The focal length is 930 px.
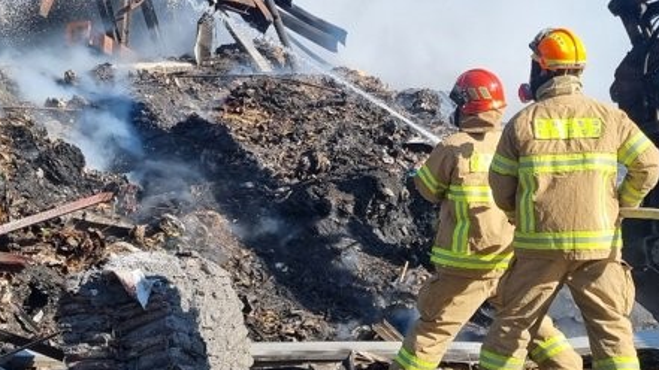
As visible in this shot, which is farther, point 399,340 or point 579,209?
point 399,340

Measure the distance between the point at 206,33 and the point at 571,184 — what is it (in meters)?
9.33

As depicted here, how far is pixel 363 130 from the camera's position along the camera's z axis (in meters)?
10.1

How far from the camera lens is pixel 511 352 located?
13.6 feet

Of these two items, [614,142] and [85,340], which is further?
[85,340]

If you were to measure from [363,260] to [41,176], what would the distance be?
10.7ft

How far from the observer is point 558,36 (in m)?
4.47

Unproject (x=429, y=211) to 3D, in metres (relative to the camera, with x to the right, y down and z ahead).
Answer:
(0.94, 0.24, 8.70)

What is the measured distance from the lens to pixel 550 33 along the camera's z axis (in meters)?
4.51

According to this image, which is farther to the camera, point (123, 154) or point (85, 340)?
point (123, 154)

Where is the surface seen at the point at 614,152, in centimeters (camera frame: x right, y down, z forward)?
(131, -15, 429)

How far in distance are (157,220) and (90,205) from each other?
0.65 metres

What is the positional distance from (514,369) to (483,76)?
168 centimetres

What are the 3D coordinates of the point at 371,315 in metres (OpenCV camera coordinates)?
(0.35, 1.08, 7.70)

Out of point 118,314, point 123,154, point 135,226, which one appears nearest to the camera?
point 118,314

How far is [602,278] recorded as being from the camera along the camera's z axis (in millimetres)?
4187

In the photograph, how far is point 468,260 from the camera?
15.4ft

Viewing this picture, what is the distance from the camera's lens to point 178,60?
12589 mm

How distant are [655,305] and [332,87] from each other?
5.76 m

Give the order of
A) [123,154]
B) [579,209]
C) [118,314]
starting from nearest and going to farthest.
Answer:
[579,209] < [118,314] < [123,154]

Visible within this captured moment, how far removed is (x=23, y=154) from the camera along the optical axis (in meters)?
9.14

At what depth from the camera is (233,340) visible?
5136 millimetres

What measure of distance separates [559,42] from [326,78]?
7.46 meters
